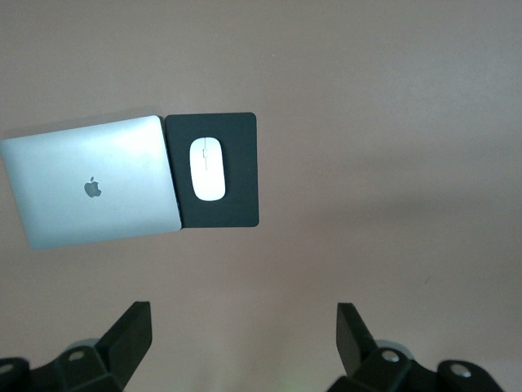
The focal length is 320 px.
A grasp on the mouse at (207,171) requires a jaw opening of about 5.8 cm.
